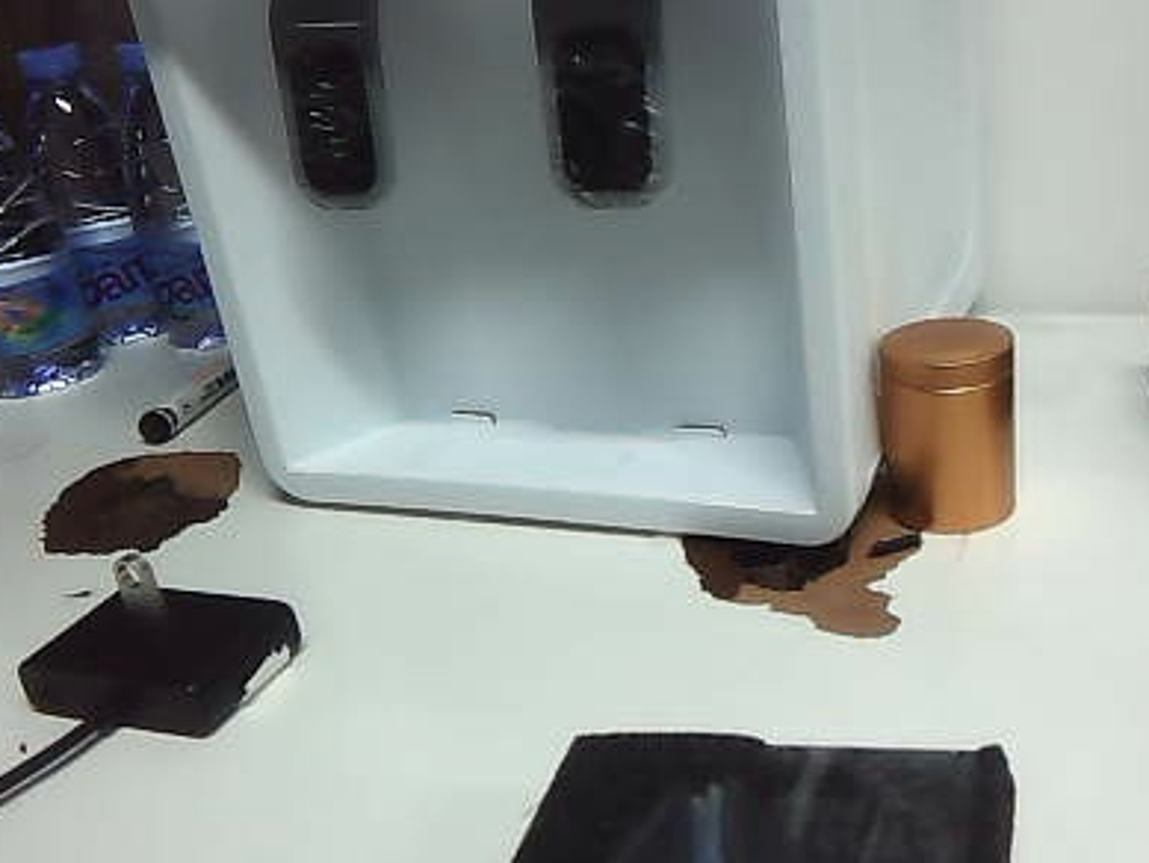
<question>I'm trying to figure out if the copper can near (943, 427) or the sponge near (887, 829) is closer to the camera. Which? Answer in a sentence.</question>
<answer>Looking at the copper can near (943, 427) and the sponge near (887, 829), what sits nearer the lens is the sponge.</answer>
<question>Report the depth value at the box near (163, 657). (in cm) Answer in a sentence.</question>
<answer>The box near (163, 657) has a depth from the camera of 42.4 centimetres.</answer>
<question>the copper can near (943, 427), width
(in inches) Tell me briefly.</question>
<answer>For the copper can near (943, 427), the width is 1.8 inches.</answer>
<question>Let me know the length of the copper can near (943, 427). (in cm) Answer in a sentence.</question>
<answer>Tip to tip, the copper can near (943, 427) measures about 7.6 centimetres.</answer>
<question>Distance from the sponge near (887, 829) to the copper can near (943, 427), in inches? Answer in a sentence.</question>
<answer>The Euclidean distance from the copper can near (943, 427) to the sponge near (887, 829) measures 7.8 inches.</answer>
